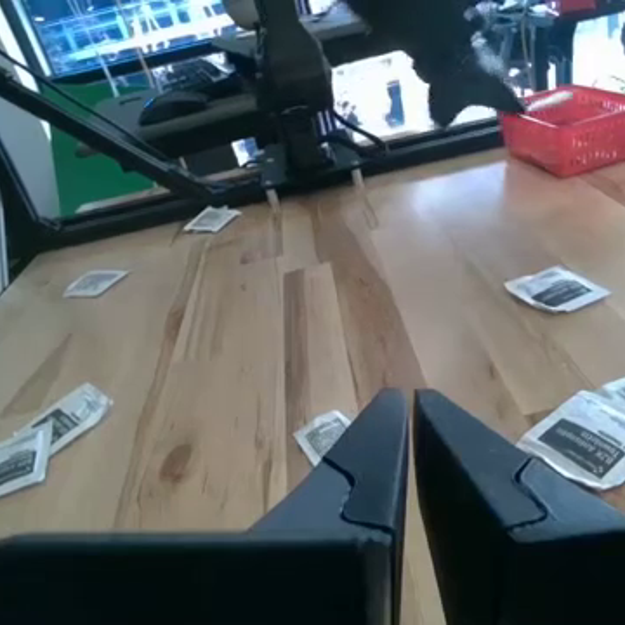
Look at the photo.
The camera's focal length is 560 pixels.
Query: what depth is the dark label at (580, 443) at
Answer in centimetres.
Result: 27.8 cm
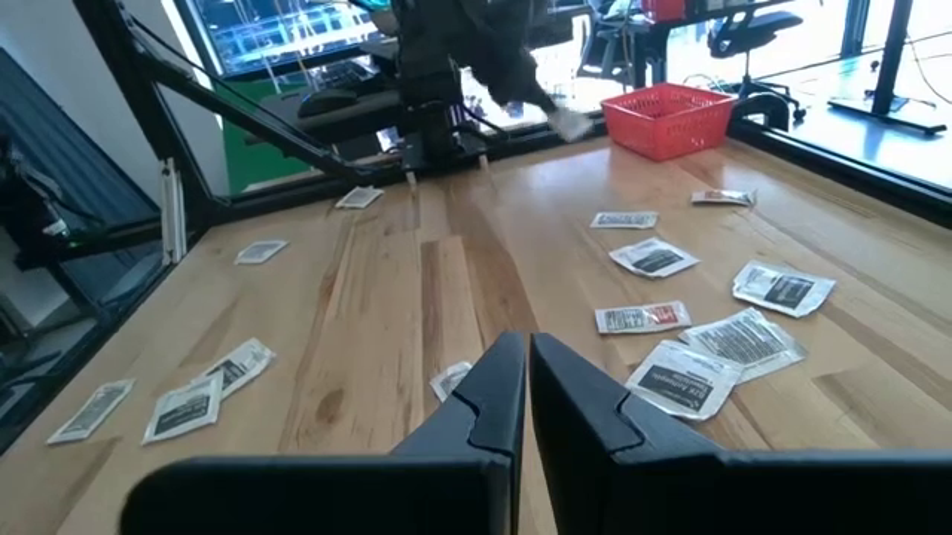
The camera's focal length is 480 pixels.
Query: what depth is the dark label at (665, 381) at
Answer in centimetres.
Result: 28.6 cm
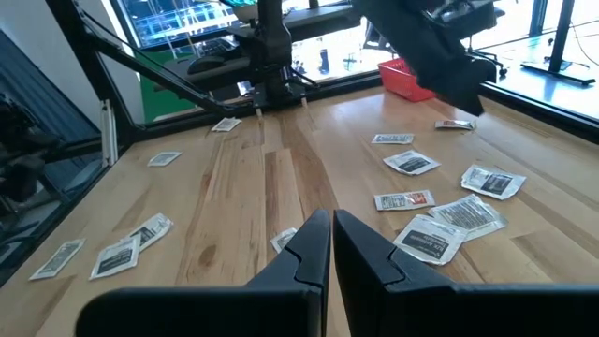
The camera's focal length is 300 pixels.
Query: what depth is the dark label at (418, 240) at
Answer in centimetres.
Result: 28.6 cm
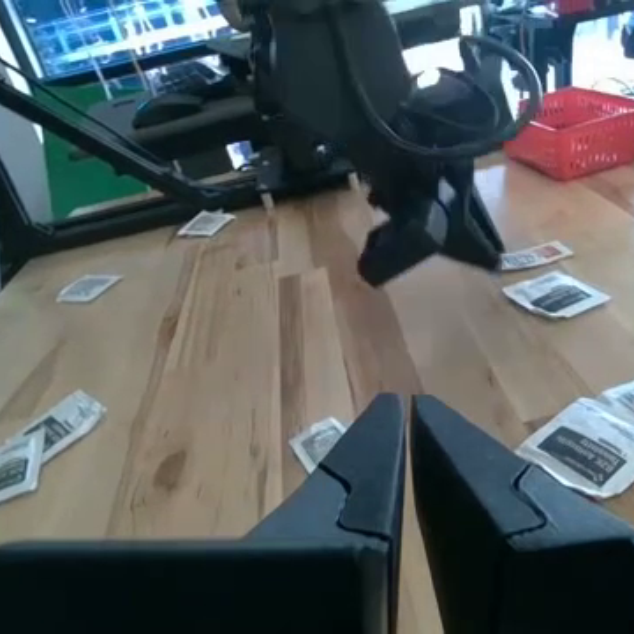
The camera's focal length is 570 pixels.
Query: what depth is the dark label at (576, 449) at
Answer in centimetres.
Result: 27.9 cm
